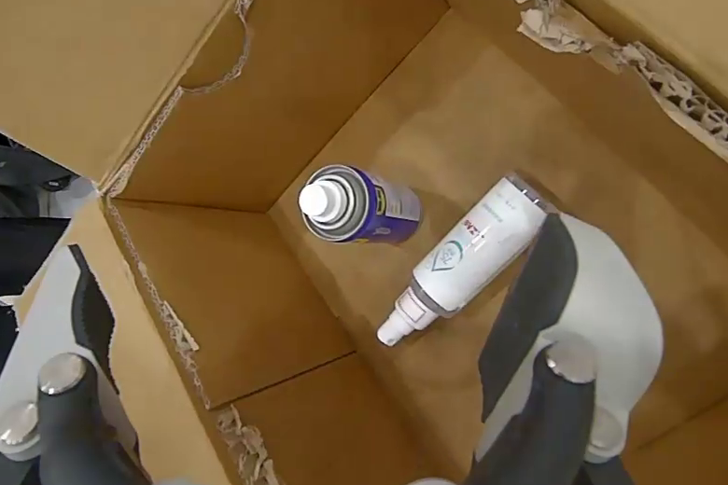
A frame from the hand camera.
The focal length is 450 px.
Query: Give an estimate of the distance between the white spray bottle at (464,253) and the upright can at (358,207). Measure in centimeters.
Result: 7.0
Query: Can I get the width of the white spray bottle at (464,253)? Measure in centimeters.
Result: 3.7
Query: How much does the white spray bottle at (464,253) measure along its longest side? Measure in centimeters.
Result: 13.8
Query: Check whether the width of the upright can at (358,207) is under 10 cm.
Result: yes
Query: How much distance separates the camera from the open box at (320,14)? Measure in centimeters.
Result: 26.7
